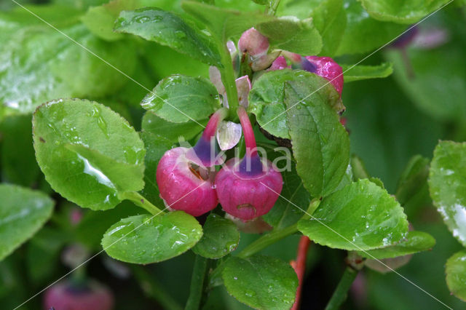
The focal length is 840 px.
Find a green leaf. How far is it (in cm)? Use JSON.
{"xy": [316, 140], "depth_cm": 7.6}
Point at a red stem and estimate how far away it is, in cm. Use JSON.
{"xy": [247, 132], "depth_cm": 7.3}
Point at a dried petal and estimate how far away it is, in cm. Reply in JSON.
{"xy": [228, 134], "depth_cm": 7.6}
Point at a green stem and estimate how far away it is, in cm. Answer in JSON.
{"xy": [228, 81], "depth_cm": 7.6}
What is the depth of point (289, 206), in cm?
8.5
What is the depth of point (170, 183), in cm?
7.5
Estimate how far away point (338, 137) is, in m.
0.076
